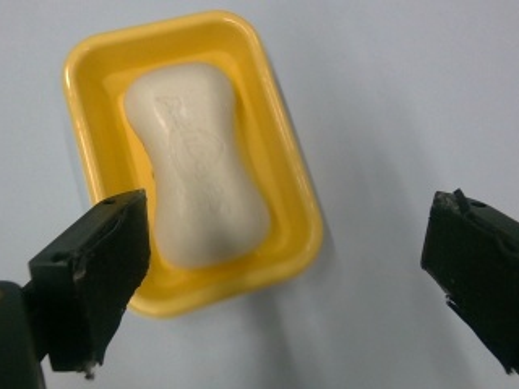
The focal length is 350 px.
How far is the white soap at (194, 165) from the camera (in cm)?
15.2
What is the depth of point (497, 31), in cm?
22.7
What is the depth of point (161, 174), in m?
0.150
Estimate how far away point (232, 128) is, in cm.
15.7
